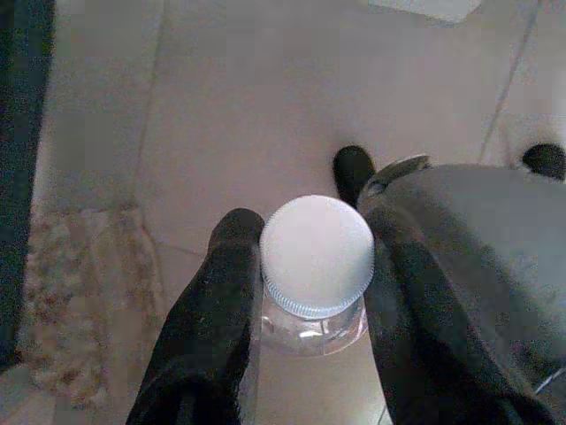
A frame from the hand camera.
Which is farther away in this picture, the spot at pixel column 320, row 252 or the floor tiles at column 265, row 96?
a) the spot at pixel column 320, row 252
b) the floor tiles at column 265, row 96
b)
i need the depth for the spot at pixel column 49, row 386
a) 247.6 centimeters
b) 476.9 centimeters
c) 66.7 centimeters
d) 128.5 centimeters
c)
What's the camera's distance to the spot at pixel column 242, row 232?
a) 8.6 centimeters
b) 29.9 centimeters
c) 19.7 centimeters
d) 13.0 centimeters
a)
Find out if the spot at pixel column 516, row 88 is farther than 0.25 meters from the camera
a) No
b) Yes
b)
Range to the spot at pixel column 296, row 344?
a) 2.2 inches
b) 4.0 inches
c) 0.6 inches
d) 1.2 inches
b)
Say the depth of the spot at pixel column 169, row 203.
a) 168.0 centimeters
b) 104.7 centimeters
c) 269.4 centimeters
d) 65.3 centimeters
d)
